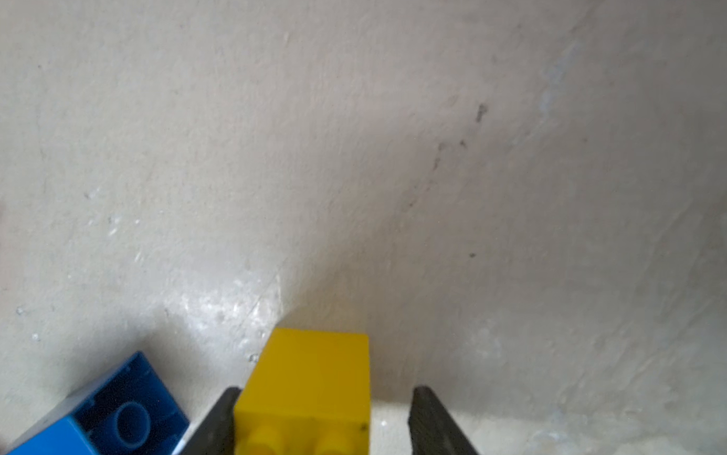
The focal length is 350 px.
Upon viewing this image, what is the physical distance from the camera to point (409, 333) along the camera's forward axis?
0.391ft

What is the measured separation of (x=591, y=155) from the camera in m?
0.108

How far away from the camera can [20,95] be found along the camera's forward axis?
4.04 inches

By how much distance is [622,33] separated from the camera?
102mm

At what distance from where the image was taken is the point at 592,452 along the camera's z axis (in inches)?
5.01

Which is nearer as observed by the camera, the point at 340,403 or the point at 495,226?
the point at 340,403

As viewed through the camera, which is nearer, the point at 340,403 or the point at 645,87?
the point at 340,403

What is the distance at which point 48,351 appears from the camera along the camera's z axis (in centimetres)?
12.1

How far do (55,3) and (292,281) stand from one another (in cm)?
11.0

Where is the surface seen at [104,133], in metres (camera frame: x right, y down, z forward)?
(-0.084, -0.028, 0.105)

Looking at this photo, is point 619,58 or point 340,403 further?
point 619,58

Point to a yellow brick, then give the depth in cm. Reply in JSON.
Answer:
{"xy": [302, 379], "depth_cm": 9.1}

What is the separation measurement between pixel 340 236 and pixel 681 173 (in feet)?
0.323

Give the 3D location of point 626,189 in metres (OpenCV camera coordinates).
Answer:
(0.075, -0.011, 0.111)

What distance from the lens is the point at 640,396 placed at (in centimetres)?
12.3

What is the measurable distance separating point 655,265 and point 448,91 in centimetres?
7.8

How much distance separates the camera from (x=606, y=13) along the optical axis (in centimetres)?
10.1
